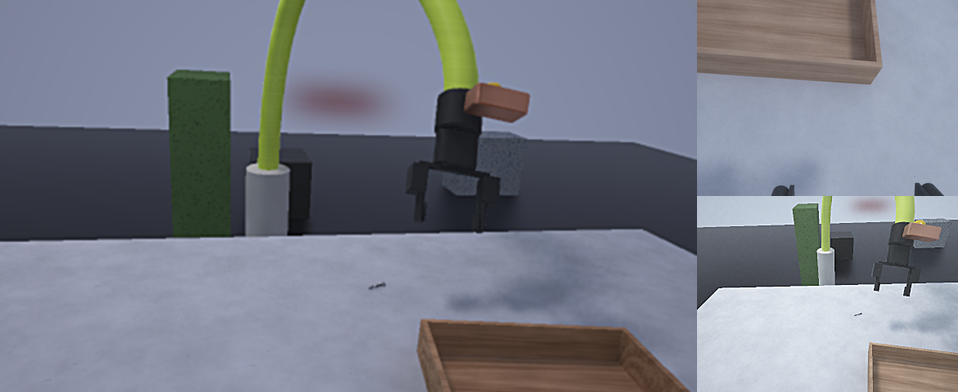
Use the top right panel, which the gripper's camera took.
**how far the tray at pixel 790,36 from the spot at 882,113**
My estimate is 13.0 cm.

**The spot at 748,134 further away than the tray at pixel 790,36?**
no

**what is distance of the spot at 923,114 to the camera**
About 25.1 cm.

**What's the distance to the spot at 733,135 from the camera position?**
It's roughly 21.3 cm from the lens.

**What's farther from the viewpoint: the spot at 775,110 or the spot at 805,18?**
My answer is the spot at 805,18.

